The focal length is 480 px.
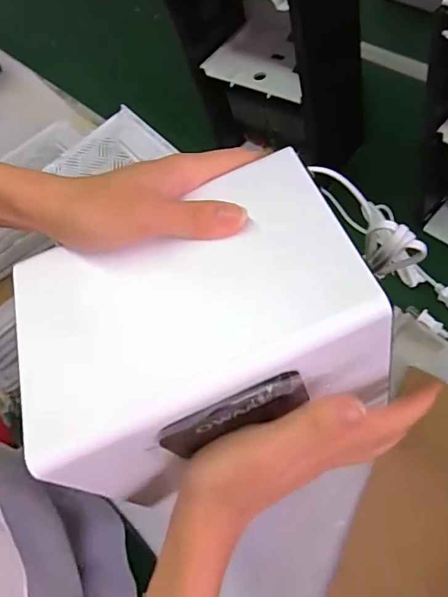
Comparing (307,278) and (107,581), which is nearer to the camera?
(307,278)

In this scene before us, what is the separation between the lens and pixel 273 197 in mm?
293

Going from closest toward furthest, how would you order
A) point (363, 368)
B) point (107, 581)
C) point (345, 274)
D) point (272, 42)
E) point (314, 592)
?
point (345, 274) < point (363, 368) < point (107, 581) < point (314, 592) < point (272, 42)

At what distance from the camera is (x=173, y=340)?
27.3 centimetres

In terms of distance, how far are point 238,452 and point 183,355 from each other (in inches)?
2.49

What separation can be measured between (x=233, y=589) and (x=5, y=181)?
1.405 feet

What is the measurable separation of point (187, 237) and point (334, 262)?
9.0cm

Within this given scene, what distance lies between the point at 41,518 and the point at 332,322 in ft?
0.699

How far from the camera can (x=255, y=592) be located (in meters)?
0.502

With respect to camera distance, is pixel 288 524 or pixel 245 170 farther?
pixel 288 524

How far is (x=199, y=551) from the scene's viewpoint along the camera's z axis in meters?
0.290

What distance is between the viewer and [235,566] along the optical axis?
50.5 centimetres

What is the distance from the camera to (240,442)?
11.07 inches

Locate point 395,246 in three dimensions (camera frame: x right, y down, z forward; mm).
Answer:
(131, -41, 350)

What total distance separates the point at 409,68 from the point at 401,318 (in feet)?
1.611

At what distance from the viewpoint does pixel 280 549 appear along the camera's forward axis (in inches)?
19.82

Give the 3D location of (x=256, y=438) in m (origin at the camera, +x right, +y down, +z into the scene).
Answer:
(0.019, 0.076, 0.279)

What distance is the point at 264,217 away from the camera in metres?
0.288

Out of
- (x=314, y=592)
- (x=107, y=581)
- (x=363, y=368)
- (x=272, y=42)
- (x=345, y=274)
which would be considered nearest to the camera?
(x=345, y=274)

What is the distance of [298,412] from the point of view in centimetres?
27.7

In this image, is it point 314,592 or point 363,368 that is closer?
point 363,368

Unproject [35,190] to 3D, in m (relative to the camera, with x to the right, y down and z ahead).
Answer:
(-0.114, -0.068, 0.295)

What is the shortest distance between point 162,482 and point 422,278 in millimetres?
421
